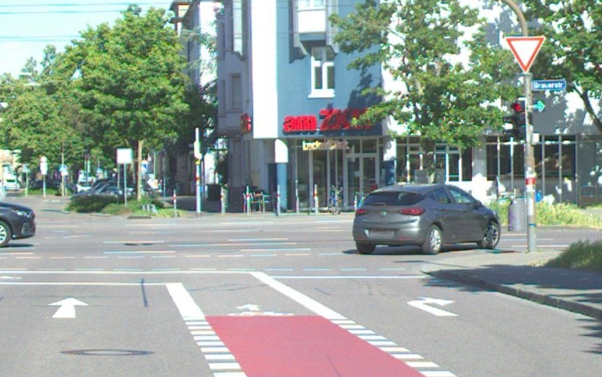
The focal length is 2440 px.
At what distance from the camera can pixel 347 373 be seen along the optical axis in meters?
20.6

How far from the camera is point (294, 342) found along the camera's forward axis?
24.9 m

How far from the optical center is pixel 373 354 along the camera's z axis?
2309 cm

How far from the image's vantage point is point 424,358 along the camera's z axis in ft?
74.2

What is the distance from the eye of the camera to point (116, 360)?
22.3m
